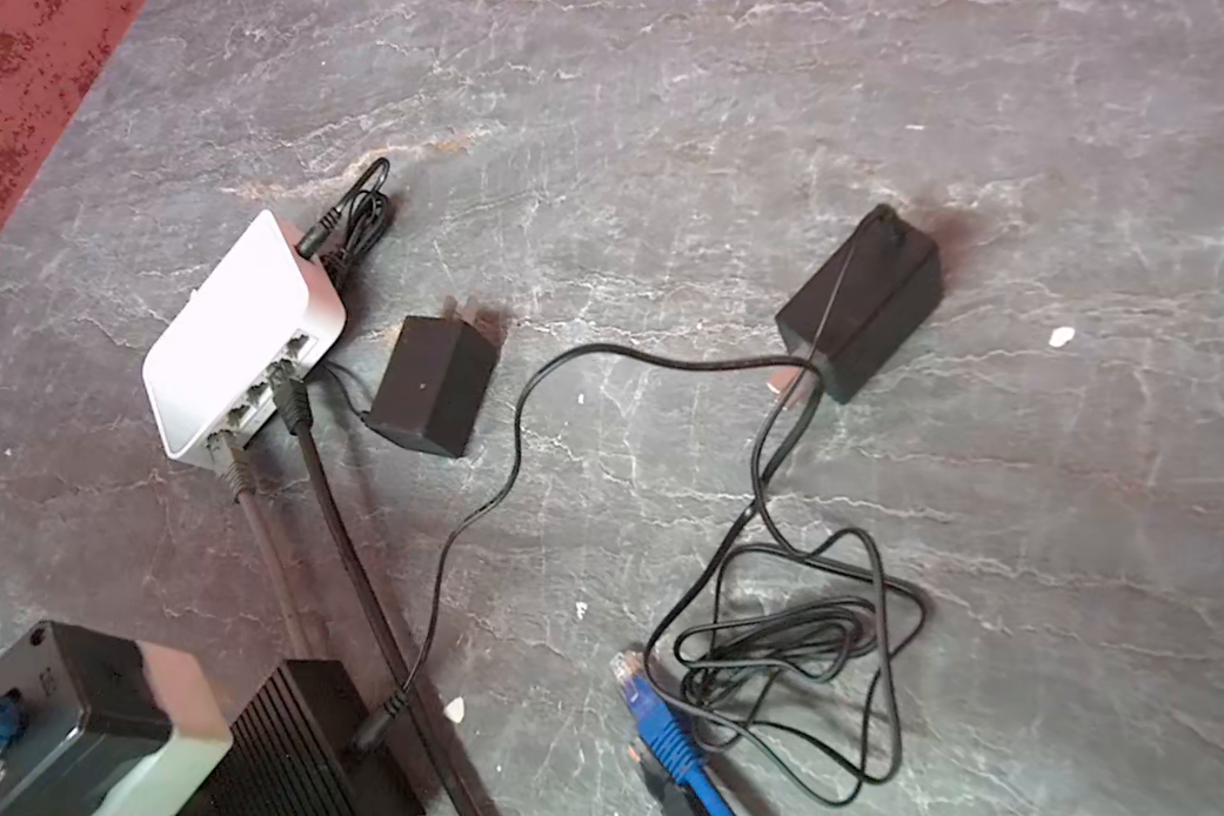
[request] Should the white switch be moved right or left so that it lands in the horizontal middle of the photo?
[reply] right
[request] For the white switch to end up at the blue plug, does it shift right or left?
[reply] right
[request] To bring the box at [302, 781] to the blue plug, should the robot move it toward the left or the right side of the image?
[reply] right
